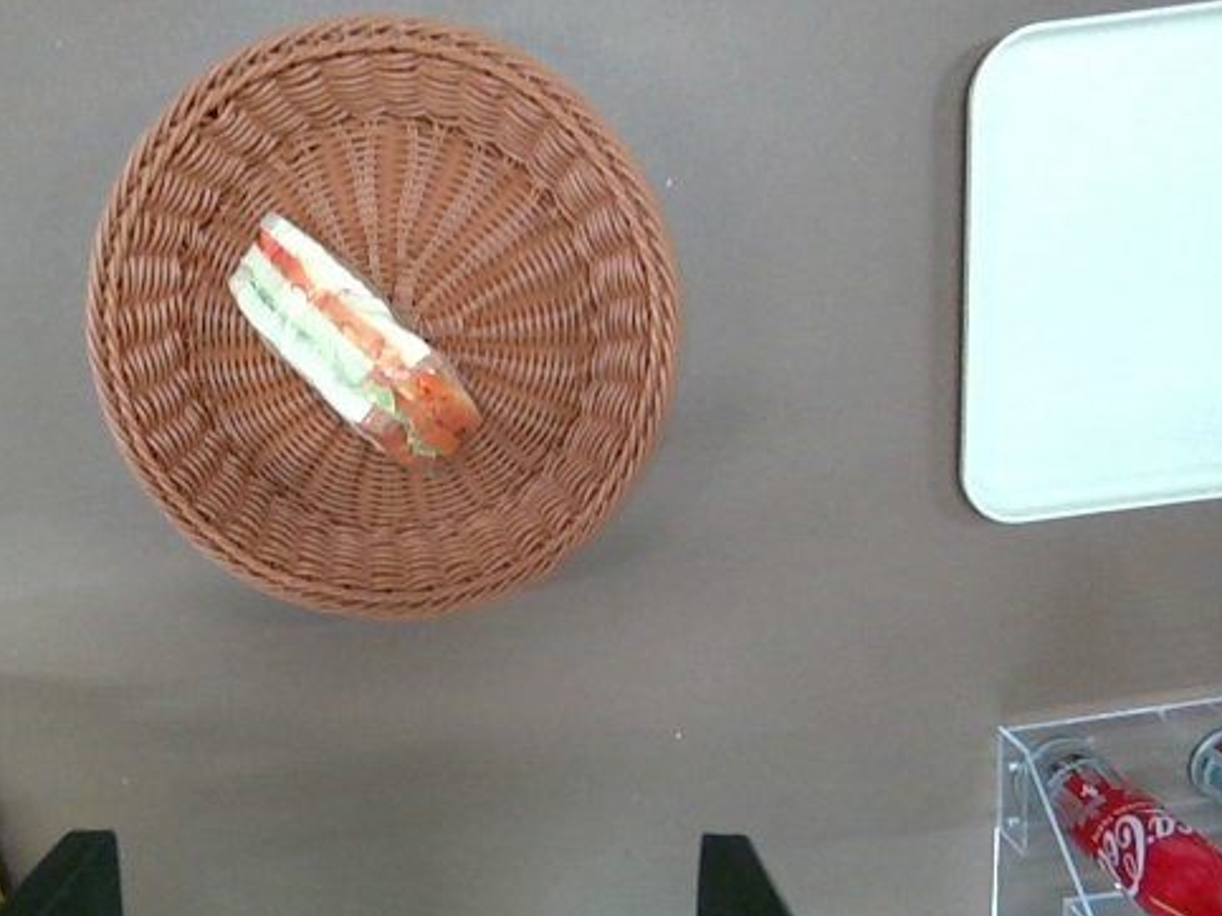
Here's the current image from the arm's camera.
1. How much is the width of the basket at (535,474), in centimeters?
It's about 29.1 cm across.
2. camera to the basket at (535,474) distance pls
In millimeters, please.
549 mm from the camera.
